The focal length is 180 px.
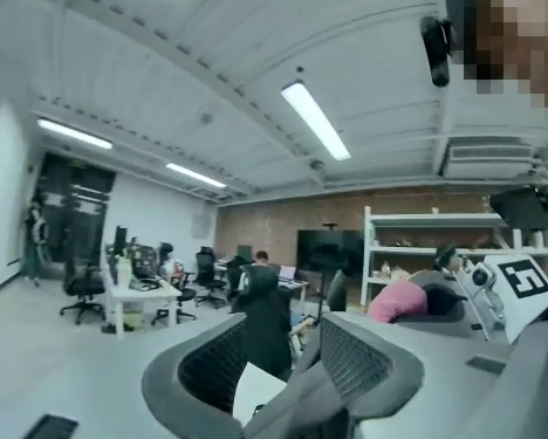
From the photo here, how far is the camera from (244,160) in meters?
3.442

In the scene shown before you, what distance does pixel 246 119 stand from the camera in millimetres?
1998

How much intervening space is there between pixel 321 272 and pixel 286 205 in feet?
6.099

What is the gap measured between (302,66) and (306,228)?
286.6 cm

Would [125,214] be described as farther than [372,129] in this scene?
Yes

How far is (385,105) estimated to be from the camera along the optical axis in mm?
1627

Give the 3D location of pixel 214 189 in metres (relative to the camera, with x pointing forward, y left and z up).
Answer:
(4.795, 1.634, 0.847)

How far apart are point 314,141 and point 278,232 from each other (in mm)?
2211

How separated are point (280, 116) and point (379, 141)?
4.746 feet

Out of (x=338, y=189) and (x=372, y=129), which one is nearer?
(x=372, y=129)

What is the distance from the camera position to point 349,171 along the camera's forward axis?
3.231m

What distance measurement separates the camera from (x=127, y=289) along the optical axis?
124.2cm

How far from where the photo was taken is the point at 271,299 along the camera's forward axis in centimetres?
104.8

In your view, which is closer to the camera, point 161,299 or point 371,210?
point 161,299

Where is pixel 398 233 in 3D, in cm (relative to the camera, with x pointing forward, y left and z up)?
(251.3, -203.6, -21.4)

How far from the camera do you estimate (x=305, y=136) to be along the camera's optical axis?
2499 mm

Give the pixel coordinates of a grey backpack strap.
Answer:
(302,397)

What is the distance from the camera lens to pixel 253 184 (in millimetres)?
4621
